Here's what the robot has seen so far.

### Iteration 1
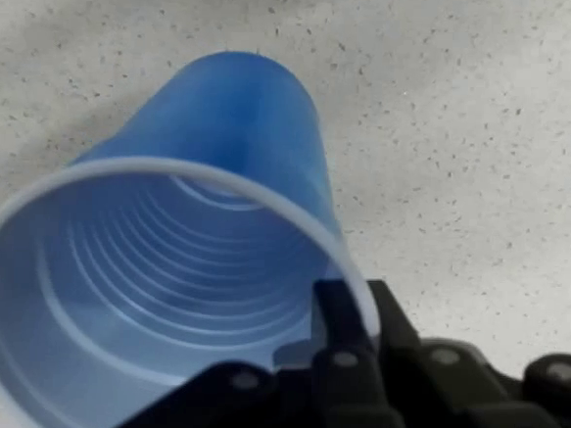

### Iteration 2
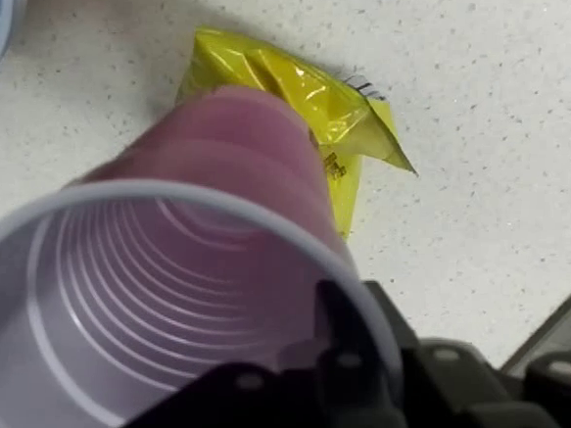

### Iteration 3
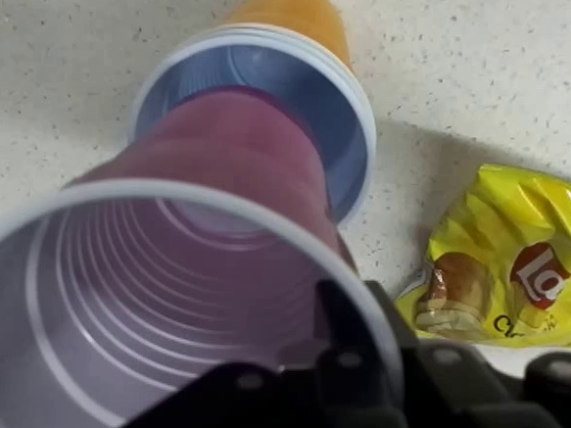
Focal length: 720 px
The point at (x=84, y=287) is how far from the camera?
Roughly 186 mm.

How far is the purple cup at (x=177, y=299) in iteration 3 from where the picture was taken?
It's 213 mm away.

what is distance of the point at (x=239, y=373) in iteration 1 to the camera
The camera is 120 mm from the point at (x=239, y=373) in iteration 1.

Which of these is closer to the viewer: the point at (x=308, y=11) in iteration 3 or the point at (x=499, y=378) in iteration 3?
The point at (x=499, y=378) in iteration 3 is closer to the camera.

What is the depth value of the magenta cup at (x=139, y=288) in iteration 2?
About 206 mm.

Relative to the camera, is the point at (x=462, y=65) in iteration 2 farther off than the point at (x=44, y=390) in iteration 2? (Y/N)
Y.

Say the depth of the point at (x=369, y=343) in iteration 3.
It's about 136 mm away.

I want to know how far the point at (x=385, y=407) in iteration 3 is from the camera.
The camera is 108 mm from the point at (x=385, y=407) in iteration 3.

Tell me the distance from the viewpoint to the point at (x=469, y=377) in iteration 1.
Roughly 123 mm from the viewpoint.

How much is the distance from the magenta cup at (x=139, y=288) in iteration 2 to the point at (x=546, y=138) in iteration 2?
approx 241 mm

